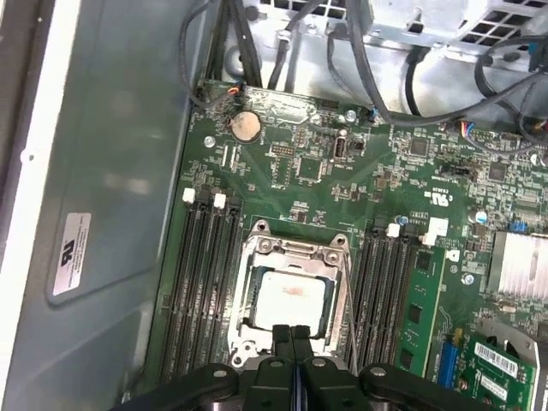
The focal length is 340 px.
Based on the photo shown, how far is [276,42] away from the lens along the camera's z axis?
258 millimetres

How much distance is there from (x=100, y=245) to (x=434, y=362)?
226mm

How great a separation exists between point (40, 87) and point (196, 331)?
18.4 cm

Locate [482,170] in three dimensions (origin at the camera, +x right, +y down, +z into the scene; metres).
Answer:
(0.149, -0.027, 0.239)

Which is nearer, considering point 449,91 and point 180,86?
point 180,86

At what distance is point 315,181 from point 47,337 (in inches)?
6.86

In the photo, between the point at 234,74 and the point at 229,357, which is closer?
the point at 229,357

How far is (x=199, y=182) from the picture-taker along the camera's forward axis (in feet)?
0.778

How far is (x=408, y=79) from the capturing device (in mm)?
244

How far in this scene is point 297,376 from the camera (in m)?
0.116

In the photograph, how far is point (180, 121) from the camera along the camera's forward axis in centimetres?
22.6

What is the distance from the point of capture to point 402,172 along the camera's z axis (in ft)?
0.782

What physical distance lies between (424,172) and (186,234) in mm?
172

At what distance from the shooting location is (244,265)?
234mm

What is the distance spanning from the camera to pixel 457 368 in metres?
0.220

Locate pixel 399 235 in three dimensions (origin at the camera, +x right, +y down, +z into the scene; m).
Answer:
(0.085, 0.018, 0.226)

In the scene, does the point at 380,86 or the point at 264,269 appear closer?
the point at 264,269
